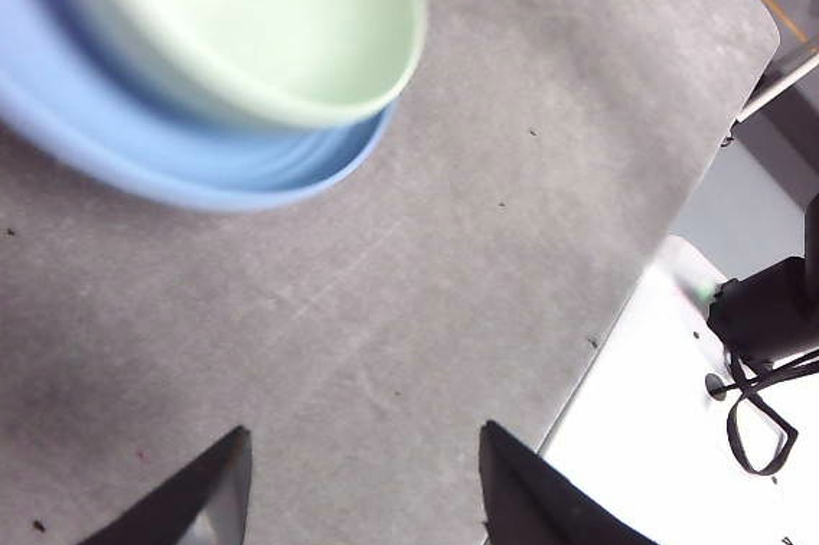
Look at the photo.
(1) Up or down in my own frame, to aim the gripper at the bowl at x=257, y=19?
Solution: up
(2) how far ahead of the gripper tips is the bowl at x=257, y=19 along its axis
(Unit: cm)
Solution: 25.6 cm
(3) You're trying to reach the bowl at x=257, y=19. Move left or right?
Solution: left
